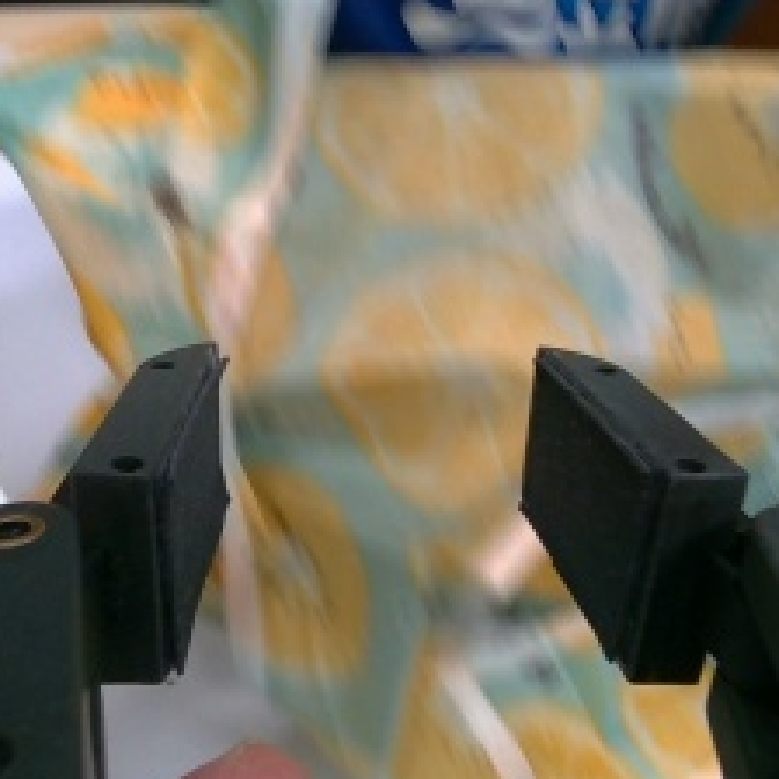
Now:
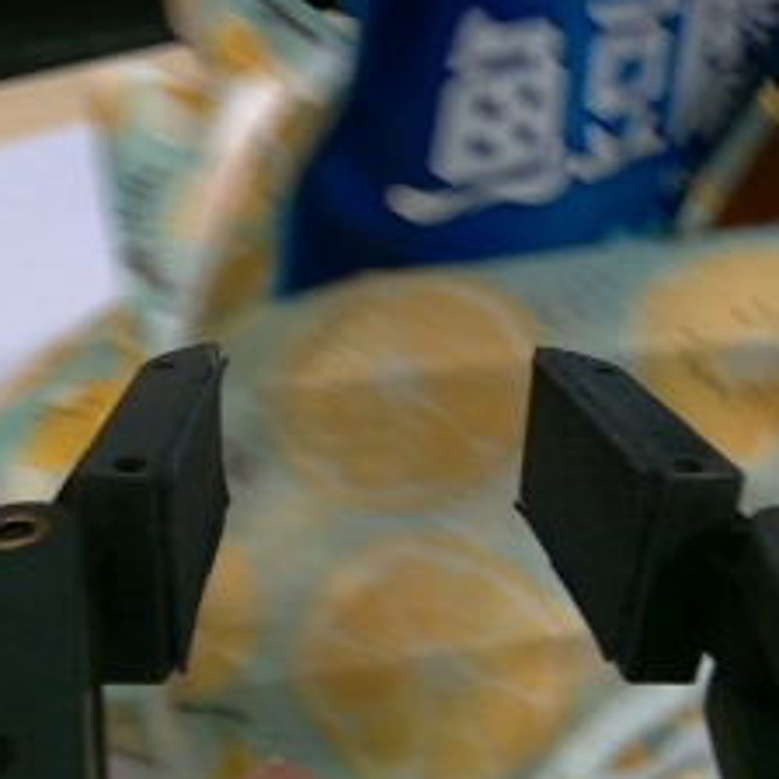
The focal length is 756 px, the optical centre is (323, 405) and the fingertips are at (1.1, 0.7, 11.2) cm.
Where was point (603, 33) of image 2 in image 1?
out of view
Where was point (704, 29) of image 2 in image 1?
out of view
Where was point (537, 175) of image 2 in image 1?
[532, 27]
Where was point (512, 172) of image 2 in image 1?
[512, 15]
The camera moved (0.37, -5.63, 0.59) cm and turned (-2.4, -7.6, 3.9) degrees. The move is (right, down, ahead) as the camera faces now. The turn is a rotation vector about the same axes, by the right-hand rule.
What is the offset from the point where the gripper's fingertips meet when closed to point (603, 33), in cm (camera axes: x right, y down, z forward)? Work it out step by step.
Match in image 1: out of view, so can't triangulate
Depth ≈ 15.2 cm
Right of the camera = (x − centre x) × depth ÷ focal length = (603 − 323) × 15.2 ÷ 756 = 5.6 cm
Down from the camera = (y − centre y) × depth ÷ focal length = (33 − 405) × 15.2 ÷ 756 = -7.5 cm
From the fingertips = (right, down, depth) − fingertips = (5.6, -7.5, 15.2) − (1.1, 0.7, 11.2) = (4.5, -8.2, 4.0) cm
Would closing now pinch that exact spot? no
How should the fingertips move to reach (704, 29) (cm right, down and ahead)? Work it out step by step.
Match in image 1: out of view, so can't triangulate
Depth ≈ 17.3 cm
Right of the camera = (x − centre x) × depth ÷ focal length = (704 − 323) × 17.3 ÷ 756 = 8.7 cm
Down from the camera = (y − centre y) × depth ÷ focal length = (29 − 405) × 17.3 ÷ 756 = -8.6 cm
From the fingertips = (right, down, depth) − fingertips = (8.7, -8.6, 17.3) − (1.1, 0.7, 11.2) = (7.6, -9.3, 6.1) cm
Would closing now pinch that exact spot? no
